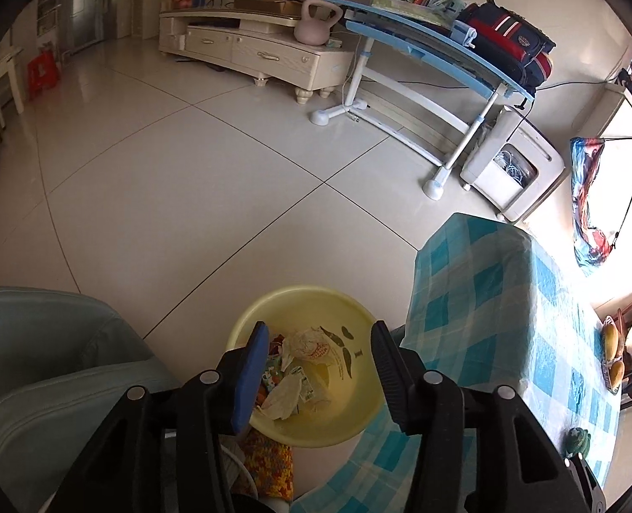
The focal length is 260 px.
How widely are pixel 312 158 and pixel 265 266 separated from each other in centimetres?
47.6

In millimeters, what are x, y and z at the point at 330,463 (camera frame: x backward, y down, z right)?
(-417, 435, 29)

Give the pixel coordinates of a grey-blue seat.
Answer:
(46, 367)

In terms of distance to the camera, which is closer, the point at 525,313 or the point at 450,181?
the point at 525,313

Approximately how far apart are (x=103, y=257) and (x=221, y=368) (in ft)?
2.331

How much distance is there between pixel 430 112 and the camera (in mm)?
1106

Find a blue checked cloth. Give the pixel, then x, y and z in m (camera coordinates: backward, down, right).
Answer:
(509, 325), at (-0.204, 0.070, 0.197)

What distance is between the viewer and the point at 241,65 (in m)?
1.097

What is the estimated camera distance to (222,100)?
102.3 cm

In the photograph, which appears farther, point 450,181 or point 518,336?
point 450,181

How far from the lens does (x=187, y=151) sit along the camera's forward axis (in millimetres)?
796

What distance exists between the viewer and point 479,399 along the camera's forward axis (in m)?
0.062

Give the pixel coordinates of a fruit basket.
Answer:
(611, 358)

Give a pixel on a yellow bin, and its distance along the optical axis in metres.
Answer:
(319, 298), 0.362 metres

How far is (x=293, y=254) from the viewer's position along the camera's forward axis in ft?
2.200

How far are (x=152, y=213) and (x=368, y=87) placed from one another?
1.255m

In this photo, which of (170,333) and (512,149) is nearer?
(170,333)

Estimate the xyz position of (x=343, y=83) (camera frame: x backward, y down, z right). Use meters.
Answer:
(-1.137, -0.906, 0.144)

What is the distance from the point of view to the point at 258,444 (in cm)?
37.5

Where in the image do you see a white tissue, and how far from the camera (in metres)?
(283, 395), 0.396 metres

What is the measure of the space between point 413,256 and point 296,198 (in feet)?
1.316

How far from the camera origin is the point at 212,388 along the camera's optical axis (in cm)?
6.8
